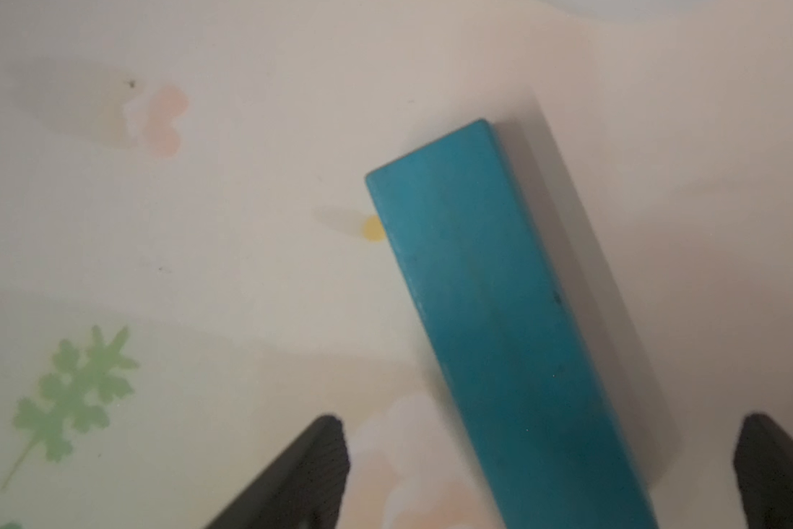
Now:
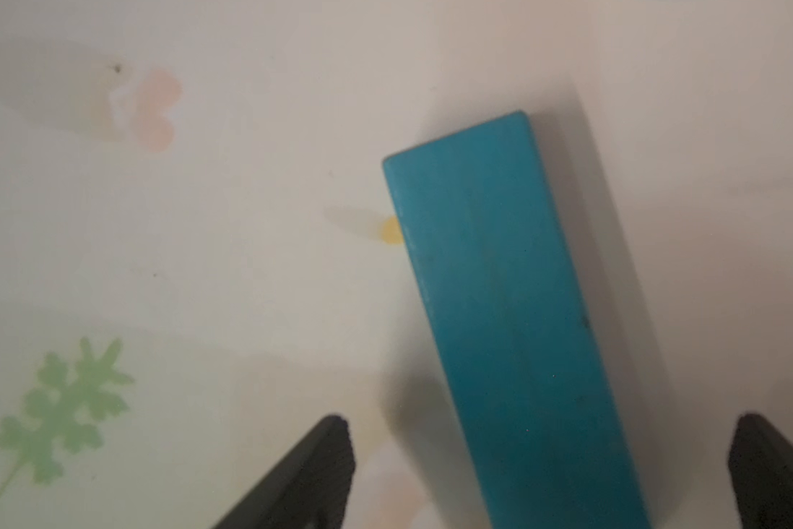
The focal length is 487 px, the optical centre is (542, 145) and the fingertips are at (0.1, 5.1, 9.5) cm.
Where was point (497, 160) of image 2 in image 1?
[466, 164]
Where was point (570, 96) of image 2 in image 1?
[532, 106]
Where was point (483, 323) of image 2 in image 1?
[467, 312]
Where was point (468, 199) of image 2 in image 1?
[441, 201]
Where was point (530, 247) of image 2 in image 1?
[504, 240]
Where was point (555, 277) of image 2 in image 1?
[530, 268]
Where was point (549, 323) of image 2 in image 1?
[520, 310]
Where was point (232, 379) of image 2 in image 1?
[228, 364]
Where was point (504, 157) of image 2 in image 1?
[472, 162]
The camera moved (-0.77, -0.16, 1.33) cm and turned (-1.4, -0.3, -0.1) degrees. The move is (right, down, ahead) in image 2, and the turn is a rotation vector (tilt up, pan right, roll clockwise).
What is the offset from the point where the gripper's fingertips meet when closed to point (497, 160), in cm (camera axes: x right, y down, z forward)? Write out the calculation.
Match in image 1: (466, 164)
Lens distortion: small
Corrected for the turn = (466, 164) rotated by (1.4, 0.3, 0.1) degrees = (469, 152)
Shift in x = 469 - 497 = -28 px
Pixels from centre = 469 - 542 = -73 px
Depth = (focal length × move right - pixels from centre × move ahead) / shift = (487 × (-0.77) - (-73) × 1.33) / (-28) = (-374.99 - (-97.09)) / (-28) = -277.9 / (-28) = 9.9 cm
Right of the camera = (x - centre x) × depth / focal length = (497 - 542) × 9.9 / 487 = -0.9 cm
Down from the camera = (y - centre y) × depth / focal length = (160 - 145) × 9.9 / 487 = 0.3 cm
From the fingertips = (right, down, depth) - fingertips = (-0.9, 0.3, 9.9) - (0.1, 5.1, 9.5) = (-1.0, -4.8, 0.4) cm
Between the fingers? no
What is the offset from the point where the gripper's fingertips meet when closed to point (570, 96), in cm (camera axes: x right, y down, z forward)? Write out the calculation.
Match in image 1: (532, 106)
Lens distortion: small
Corrected for the turn = (532, 106) rotated by (1.4, 0.3, 0.1) degrees = (535, 94)
Shift in x = 535 - 570 = -35 px
Pixels from centre = 535 - 542 = -7 px
Depth = (focal length × move right - pixels from centre × move ahead) / shift = (487 × (-0.77) - (-7) × 1.33) / (-35) = (-374.99 - (-9.31)) / (-35) = -365.68 / (-35) = 10.4 cm
Right of the camera = (x - centre x) × depth / focal length = (570 - 542) × 10.4 / 487 = 0.6 cm
Down from the camera = (y - centre y) × depth / focal length = (96 - 145) × 10.4 / 487 = -1.0 cm
From the fingertips = (right, down, depth) - fingertips = (0.6, -1.0, 10.4) - (0.1, 5.1, 9.5) = (0.5, -6.1, 0.9) cm
Between the fingers? no
